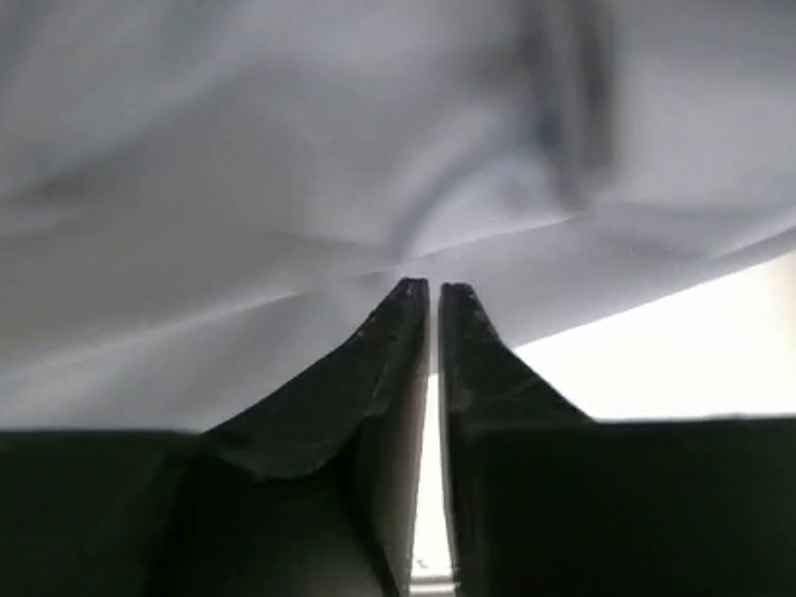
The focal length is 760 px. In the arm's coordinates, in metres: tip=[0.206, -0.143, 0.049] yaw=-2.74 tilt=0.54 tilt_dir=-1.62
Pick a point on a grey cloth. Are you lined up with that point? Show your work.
Grey cloth: pixel (222, 28)
Where the gripper would land: (394, 219)
Offset right in the picture ~ -0.034 m
Offset up in the picture ~ 0.047 m
Picture right, in the arm's axes = (cos(yaw), sin(yaw)) = (cos(-2.74), sin(-2.74)) = (-0.920, -0.391)
Picture up, in the arm's axes = (-sin(yaw), cos(yaw)) = (0.391, -0.920)
Move = offset right * picture right + offset up * picture up = -0.034 * (-0.920, -0.391) + 0.047 * (0.391, -0.920) = (0.050, -0.030) m
Target = tip + move = (0.206, -0.143) + (0.050, -0.030) = (0.256, -0.173) m
Distance to move = sqrt(0.050**2 + (-0.030)**2) = 0.058 m
Lined up (within 0.02 m)? 0.058 >= 0.02, so no
